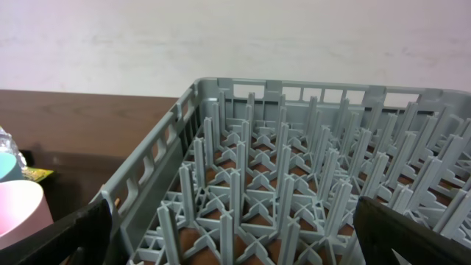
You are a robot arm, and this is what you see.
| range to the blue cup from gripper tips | 11.0 inches |
